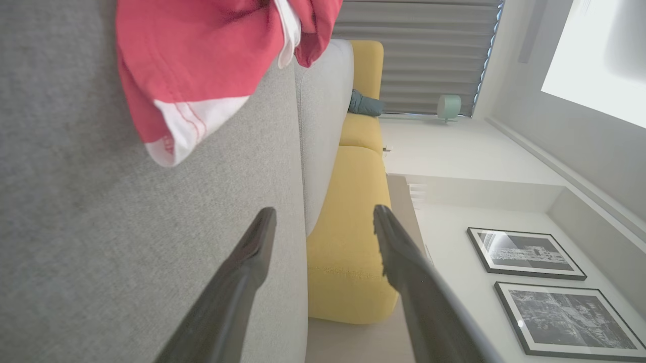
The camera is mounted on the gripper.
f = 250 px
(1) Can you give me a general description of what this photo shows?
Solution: The photo looks like a living room seen with the camera turned on its side, with the gripper's two dark fingers reaching in from the bottom edge. A red and white piece of clothing lies on grey upholstery, and a yellow seat stands beyond it. Framed black-and-white pictures and a grey window covering can be seen in the background.
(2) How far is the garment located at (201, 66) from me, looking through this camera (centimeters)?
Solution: 12.2 centimeters.
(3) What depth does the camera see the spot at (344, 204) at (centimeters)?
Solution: 113.0 centimeters.
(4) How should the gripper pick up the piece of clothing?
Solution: Pinch a loose fold of the fabric gently and lift slowly so it doesn't snag or stretch.
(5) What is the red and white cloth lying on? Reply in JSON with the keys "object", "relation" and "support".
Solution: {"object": "red and white cloth", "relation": "on", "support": "grey upholstery"}
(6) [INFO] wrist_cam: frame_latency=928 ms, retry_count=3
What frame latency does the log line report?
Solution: The log line reports a frame latency of 928 ms.
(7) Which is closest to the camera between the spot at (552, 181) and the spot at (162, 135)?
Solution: The spot at (162, 135).
